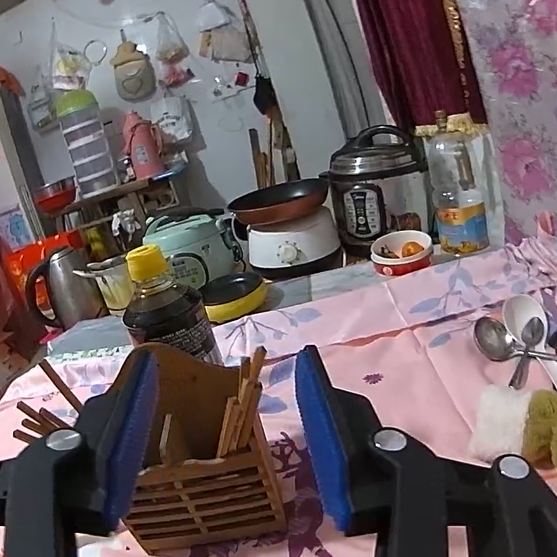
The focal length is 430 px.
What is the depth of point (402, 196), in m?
0.907
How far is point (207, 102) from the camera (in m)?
2.426
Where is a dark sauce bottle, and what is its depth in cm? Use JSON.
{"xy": [165, 312], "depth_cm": 35.4}
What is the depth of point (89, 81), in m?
2.415
